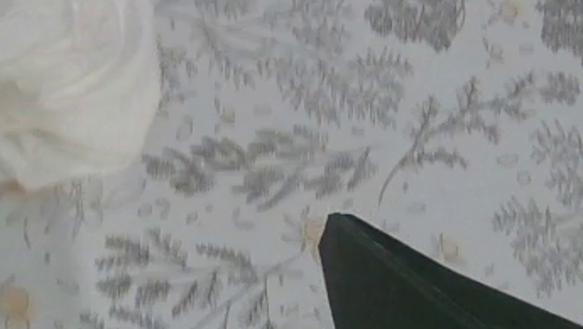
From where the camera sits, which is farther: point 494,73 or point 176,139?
point 494,73

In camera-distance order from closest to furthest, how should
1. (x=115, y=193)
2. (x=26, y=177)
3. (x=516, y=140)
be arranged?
(x=26, y=177), (x=115, y=193), (x=516, y=140)

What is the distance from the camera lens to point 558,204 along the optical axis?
0.385 metres

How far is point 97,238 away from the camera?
311mm

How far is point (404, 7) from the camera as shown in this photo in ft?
1.282

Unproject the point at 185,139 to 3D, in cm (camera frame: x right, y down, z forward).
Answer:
(-5.0, -1.2, 33.6)

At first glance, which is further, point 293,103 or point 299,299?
point 293,103

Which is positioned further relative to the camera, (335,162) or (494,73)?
(494,73)

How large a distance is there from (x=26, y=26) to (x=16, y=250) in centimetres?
9.9

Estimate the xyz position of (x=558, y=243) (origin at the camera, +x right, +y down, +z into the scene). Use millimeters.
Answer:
(122, 37, 379)

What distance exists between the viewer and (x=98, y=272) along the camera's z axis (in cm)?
30.8

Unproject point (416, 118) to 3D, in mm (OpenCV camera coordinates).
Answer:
(58, -23, 375)

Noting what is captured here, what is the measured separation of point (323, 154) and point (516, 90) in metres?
0.110

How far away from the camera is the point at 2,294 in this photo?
0.960 feet

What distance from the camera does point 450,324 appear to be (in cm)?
9.9

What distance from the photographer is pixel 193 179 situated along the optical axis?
1.089ft

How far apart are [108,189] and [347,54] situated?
0.452ft

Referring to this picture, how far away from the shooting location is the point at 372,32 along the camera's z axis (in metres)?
0.381

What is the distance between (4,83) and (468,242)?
225 mm

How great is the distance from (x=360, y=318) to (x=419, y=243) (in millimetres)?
229

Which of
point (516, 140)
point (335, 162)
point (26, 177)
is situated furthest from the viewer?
point (516, 140)

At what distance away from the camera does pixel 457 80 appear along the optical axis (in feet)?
1.273

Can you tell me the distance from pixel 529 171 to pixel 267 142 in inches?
5.14
